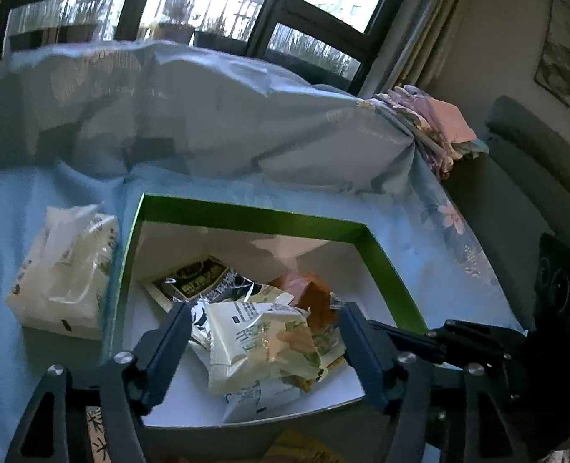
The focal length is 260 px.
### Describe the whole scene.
A black gripper reaches over an open white box with a green rim, which holds several crumpled packets. The box sits on a light-blue covering, with another pale packet to its left. Behind it are slanted windows, and a pile of patterned cloth lies toward the right.

### What's the spatial distance between the point at (227, 75) and the cream snack packet at (263, 343)? Use a full sentence.
distance from the point at (227, 75) to the cream snack packet at (263, 343) is roughly 45.3 cm

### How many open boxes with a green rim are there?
One.

### From this vantage point, how far off is the cream snack packet at (263, 343)? Use a full sentence.
The estimated depth of the cream snack packet at (263, 343) from the camera is 14.9 cm.

### Tell me the distance from the camera to the spot at (309, 293). Use a full sentence.
Along the camera's viewing axis, the spot at (309, 293) is 22.8 cm out.

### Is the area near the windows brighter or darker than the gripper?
The area near the windows is brighter, while the gripper looks very dark.

### More than 40 cm between the camera and the green-rimmed box at (251, 218)? (Y/N)
N

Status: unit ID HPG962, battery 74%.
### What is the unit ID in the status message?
HPG962

